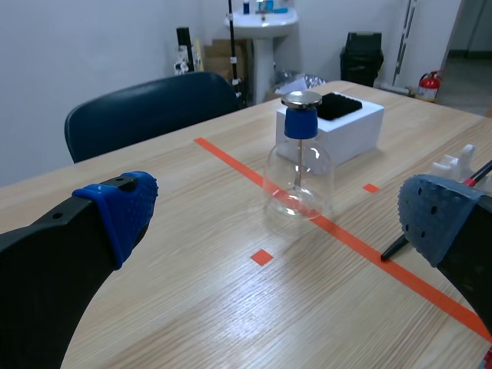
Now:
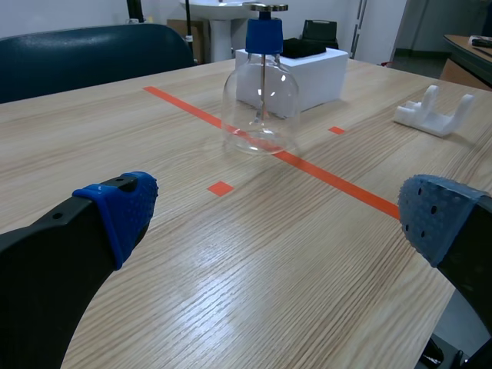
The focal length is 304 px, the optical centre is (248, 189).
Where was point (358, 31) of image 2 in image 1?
[405, 40]
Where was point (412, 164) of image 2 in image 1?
hidden
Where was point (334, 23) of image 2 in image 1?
[379, 34]
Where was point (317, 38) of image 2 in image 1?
[361, 49]
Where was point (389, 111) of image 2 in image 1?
[425, 162]
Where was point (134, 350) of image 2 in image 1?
out of view
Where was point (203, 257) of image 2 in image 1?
[247, 329]
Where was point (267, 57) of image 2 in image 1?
[303, 140]
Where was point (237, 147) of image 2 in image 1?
[276, 212]
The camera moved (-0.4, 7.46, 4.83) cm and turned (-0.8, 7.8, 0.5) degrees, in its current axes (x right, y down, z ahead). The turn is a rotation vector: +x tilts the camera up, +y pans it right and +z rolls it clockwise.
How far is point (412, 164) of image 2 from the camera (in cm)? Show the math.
In image 1: hidden, so can't triangulate
Depth by eye ≈ 36.2 cm
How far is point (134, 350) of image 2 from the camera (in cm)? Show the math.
In image 1: out of view, so can't triangulate
Depth by eye ≈ 17.2 cm
